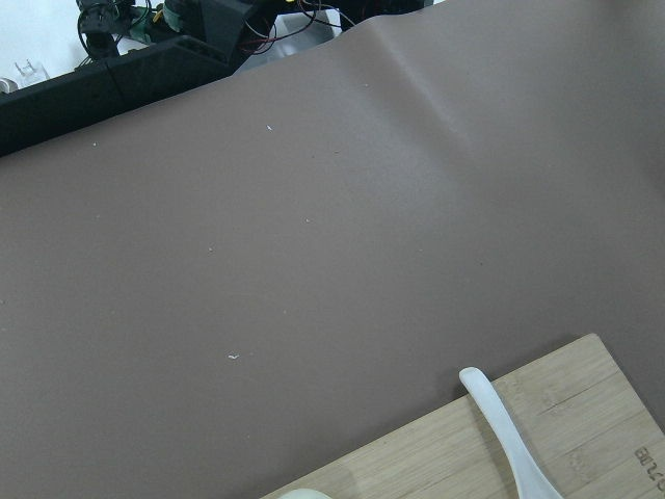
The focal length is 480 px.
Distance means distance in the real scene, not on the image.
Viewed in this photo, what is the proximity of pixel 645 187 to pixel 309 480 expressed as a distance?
40.1cm

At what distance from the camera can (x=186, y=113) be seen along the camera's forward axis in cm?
46.8

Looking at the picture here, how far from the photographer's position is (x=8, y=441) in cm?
34.3

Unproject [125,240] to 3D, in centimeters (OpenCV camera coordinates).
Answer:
(-17.7, -1.0, 41.1)

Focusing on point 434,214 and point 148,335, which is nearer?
point 148,335

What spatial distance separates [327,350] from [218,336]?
0.087 metres

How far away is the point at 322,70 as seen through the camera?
49.7 centimetres

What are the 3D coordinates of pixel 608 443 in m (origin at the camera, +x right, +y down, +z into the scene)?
(0.196, 0.136, 0.343)

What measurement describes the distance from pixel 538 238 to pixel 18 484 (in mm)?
447

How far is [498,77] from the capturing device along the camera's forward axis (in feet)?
1.651

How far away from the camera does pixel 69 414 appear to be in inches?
13.88

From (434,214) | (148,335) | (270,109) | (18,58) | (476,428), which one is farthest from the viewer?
(18,58)

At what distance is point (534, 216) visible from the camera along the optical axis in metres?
0.438

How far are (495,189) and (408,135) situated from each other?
9.7cm

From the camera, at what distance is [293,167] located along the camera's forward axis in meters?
0.448

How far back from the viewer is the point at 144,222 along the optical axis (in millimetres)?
418

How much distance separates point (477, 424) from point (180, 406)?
0.217m

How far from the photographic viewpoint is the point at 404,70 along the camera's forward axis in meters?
0.501

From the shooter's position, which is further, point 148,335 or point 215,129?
point 215,129

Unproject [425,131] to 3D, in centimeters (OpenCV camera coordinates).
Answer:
(9.0, -11.8, 47.1)

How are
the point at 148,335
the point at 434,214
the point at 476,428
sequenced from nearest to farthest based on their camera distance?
1. the point at 476,428
2. the point at 148,335
3. the point at 434,214

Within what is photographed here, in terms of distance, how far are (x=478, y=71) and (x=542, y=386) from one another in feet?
1.065

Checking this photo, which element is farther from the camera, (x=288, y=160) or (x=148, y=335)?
(x=288, y=160)
